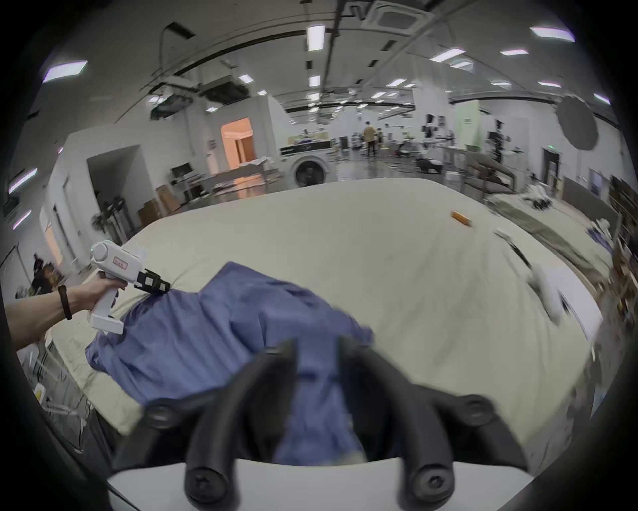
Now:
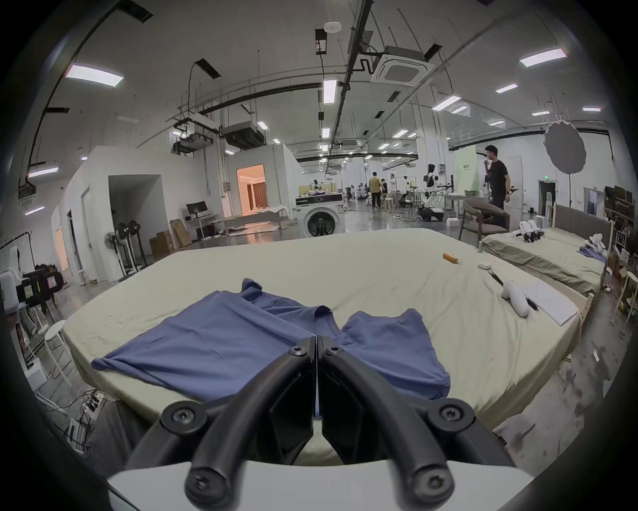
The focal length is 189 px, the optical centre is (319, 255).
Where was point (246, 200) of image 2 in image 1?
[234, 156]
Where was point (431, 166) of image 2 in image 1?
[429, 116]
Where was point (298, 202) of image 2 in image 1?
[283, 151]
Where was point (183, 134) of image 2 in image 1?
[160, 98]
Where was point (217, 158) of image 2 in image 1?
[199, 117]
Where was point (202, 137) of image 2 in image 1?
[180, 98]
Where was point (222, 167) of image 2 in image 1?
[205, 125]
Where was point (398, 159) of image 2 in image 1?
[394, 109]
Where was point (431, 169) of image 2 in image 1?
[429, 120]
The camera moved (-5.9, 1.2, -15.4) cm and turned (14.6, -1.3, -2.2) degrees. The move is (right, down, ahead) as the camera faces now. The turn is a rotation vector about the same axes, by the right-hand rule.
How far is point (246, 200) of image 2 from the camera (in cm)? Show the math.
In image 1: (234, 156)
Lens distortion: too large to triangulate
Depth ≈ 699.7 cm
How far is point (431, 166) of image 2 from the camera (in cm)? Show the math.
In image 1: (429, 116)
Lens distortion: too large to triangulate
Depth ≈ 411.9 cm
